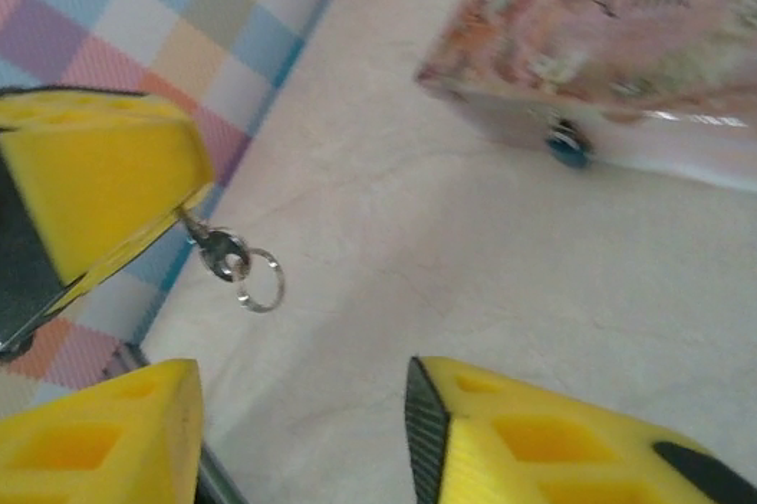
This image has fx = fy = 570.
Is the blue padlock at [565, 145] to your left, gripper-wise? nope
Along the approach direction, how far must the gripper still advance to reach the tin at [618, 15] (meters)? It's 0.276 meters.
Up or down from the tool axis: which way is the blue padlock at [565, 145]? Move the gripper down.
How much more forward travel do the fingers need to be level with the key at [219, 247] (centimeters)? About 4.2 centimeters.
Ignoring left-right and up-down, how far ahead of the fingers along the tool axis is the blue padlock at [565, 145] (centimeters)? Roughly 27.1 centimeters ahead of the tips.
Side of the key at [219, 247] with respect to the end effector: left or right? It's left for the key at [219, 247].
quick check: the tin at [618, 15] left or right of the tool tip Right, judging by the image.
